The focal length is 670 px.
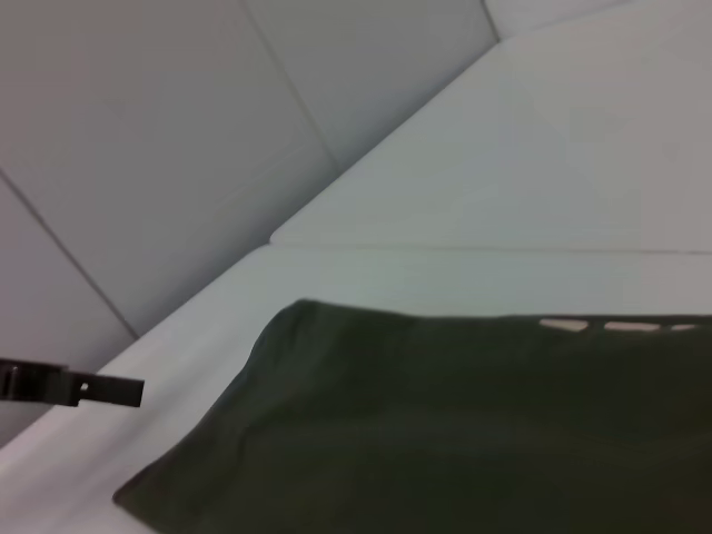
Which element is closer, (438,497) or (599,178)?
(438,497)

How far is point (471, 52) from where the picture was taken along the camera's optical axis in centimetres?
114.1

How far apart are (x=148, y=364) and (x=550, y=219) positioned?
0.454 metres

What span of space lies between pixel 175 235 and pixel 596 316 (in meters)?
0.607

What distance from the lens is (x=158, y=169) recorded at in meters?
0.864

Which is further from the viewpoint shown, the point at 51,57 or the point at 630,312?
the point at 51,57

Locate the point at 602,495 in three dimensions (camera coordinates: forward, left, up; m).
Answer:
(0.311, -0.109, -0.103)

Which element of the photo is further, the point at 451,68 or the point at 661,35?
the point at 451,68

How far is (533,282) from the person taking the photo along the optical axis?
0.500 metres

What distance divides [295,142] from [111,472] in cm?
54.4

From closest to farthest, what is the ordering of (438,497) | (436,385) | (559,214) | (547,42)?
(438,497) < (436,385) < (559,214) < (547,42)

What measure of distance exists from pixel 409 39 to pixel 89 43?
0.486 metres

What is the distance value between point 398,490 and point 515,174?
0.397 meters

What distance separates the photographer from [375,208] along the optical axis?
2.655 ft

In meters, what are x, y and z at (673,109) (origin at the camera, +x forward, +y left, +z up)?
(0.625, -0.285, 0.146)

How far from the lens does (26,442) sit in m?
0.725

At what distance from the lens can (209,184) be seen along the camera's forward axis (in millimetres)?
906

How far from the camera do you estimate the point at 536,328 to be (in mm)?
446

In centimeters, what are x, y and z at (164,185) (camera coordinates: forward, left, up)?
(87.1, 25.5, 10.8)

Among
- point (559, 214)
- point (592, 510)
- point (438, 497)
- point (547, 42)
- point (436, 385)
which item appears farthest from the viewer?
point (547, 42)

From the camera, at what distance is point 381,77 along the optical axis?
1.048 m

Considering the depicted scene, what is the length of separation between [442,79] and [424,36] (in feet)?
0.246

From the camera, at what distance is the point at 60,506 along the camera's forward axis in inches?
22.41
